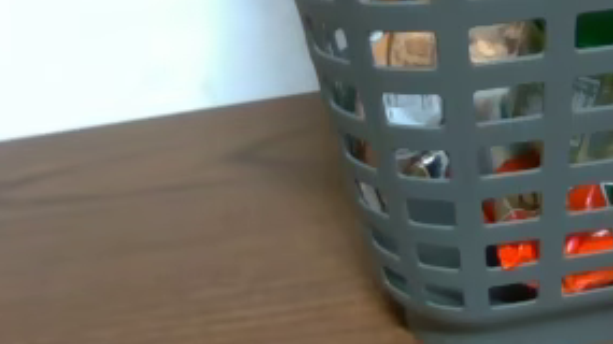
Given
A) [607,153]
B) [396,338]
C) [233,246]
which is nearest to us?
[607,153]

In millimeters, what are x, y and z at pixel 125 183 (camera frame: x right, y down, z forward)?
(-128, 9, 539)

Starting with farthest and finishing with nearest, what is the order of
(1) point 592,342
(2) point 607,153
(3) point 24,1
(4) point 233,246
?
(3) point 24,1, (4) point 233,246, (1) point 592,342, (2) point 607,153

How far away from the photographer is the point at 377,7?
0.711 feet

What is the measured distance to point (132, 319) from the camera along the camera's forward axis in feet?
1.315

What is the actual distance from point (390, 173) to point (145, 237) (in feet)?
0.835

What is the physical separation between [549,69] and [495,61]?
0.060 feet

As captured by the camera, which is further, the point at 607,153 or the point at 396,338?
the point at 396,338

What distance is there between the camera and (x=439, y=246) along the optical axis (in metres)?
0.281

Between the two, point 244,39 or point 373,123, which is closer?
point 373,123

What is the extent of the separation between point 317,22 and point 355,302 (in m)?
0.178

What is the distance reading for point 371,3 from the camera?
21.7 cm

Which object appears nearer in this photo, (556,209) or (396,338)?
(556,209)

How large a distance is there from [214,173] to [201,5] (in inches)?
5.97

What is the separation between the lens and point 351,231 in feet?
1.418

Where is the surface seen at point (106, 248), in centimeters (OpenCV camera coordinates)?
(-12.3, 4.8, 46.7)

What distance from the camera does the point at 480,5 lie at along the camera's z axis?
208 mm

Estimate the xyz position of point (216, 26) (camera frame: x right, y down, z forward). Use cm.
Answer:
(-7.2, -12.1, 60.4)

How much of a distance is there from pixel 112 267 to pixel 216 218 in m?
0.070

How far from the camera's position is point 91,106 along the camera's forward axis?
25.03 inches

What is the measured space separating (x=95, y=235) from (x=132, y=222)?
0.024m

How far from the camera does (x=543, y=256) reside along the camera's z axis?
26.8 centimetres

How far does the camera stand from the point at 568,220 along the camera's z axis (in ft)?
0.841
